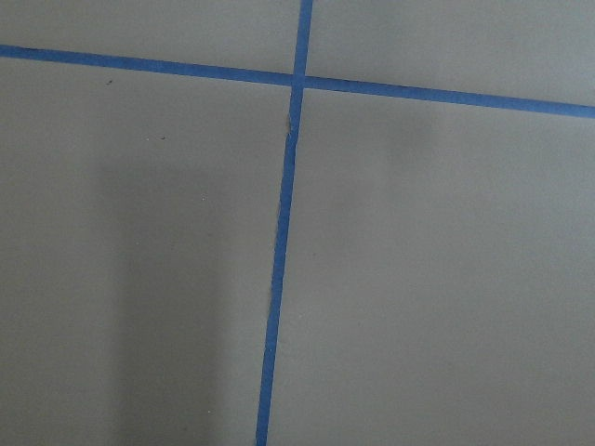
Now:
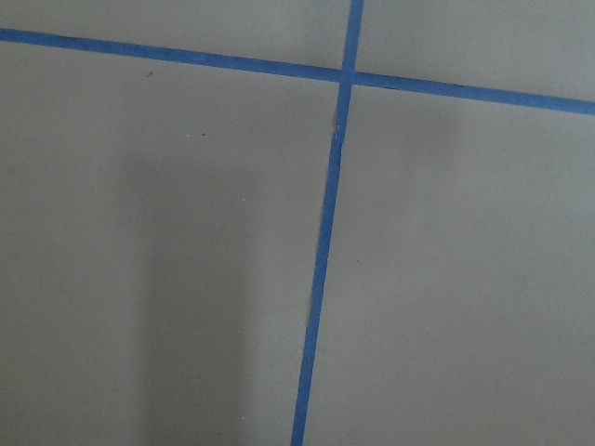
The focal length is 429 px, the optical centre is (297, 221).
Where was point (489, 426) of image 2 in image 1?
[445, 409]
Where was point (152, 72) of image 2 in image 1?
[112, 80]
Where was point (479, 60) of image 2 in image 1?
[421, 63]
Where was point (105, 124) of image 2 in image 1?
[68, 130]
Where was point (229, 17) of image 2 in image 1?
[184, 26]
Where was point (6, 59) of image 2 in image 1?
out of view
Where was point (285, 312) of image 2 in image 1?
[247, 307]
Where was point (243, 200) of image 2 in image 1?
[203, 200]
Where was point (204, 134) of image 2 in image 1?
[163, 137]
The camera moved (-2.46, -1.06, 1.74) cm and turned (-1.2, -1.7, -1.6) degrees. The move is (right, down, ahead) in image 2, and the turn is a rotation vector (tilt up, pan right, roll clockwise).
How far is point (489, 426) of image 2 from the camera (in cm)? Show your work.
In image 1: (445, 409)
Lens distortion: small
With the camera's turn undone = (445, 409) rotated by (1.2, 1.7, 1.6) degrees = (453, 405)
Disparity in x = 453 - 489 = -36 px
Pixels from centre = 453 - 297 = 156 px
Depth = (focal length * move right - pixels from centre * move ahead) / disparity = (429 * (-2.46) - 156 * 1.74) / (-36) = (-1055.34 - 271.44) / (-36) = -1326.78 / (-36) = 36.9 cm
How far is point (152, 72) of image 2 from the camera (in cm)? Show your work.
In image 1: (112, 80)
Lens distortion: small
With the camera's turn undone = (112, 80) rotated by (1.2, 1.7, 1.6) degrees = (130, 67)
Disparity in x = 130 - 152 = -22 px
Pixels from centre = 130 - 297 = -167 px
Depth = (focal length * move right - pixels from centre * move ahead) / disparity = (429 * (-2.46) - (-167) * 1.74) / (-22) = (-1055.34 - (-290.58)) / (-22) = -764.76 / (-22) = 34.8 cm
